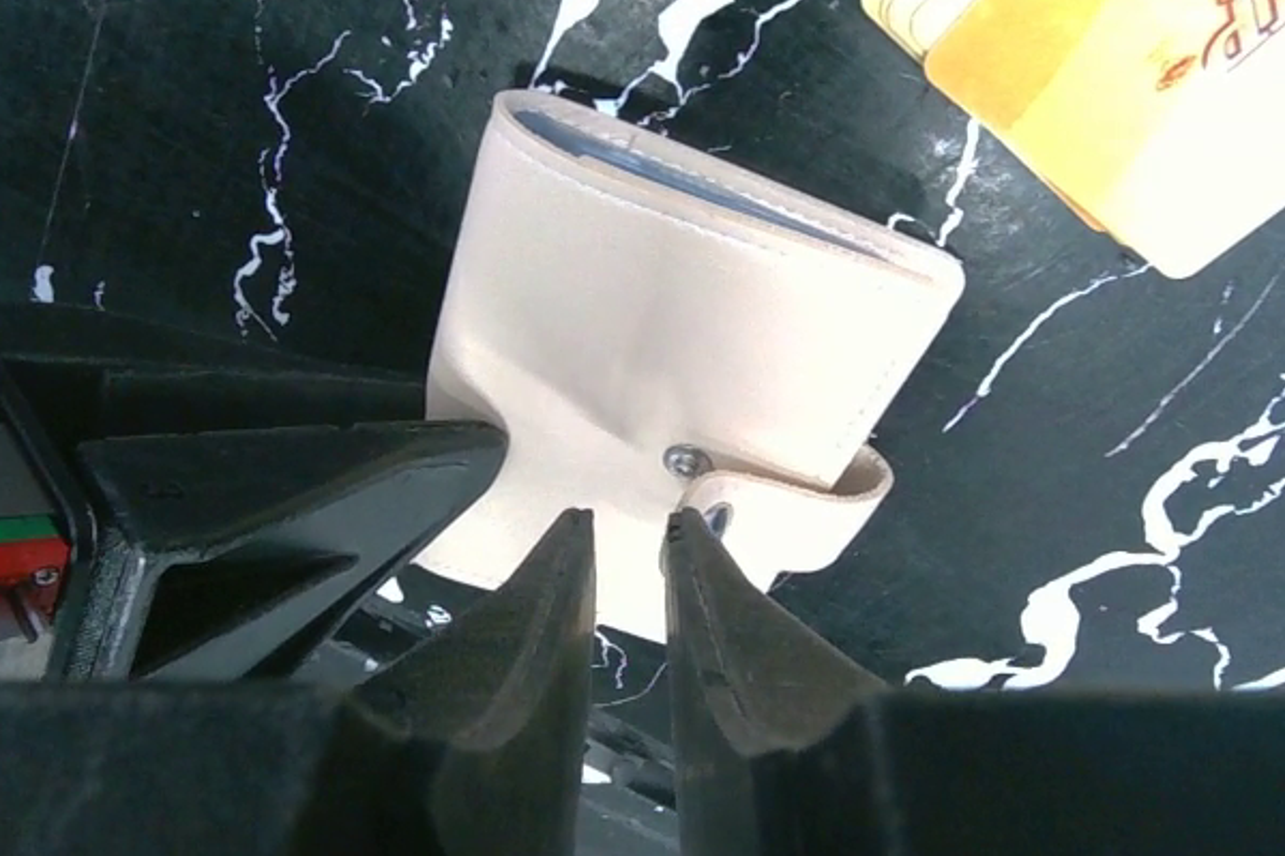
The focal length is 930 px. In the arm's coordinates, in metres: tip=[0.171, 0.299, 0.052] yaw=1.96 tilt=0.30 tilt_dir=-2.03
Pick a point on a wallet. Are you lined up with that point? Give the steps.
Wallet: pixel (691, 320)
Spot straight below the gripper: (652, 435)
Gap right in the picture ≈ 0.006 m
Gap up in the picture ≈ 0.025 m
Picture right, in the arm's axes = (cos(yaw), sin(yaw)) = (cos(1.96), sin(1.96)) = (-0.379, 0.925)
Picture up, in the arm's axes = (-sin(yaw), cos(yaw)) = (-0.925, -0.379)
Move = gap right × picture right + gap up × picture up = 0.006 × (-0.379, 0.925) + 0.025 × (-0.925, -0.379) = (-0.025, -0.004) m
Goal = tip + move = (0.171, 0.299) + (-0.025, -0.004) = (0.146, 0.295) m
Length of the move = √((-0.025)² + (-0.004)²) = 0.025 m
Lined up (within 0.02 m)? 0.025 ≥ 0.02, so no
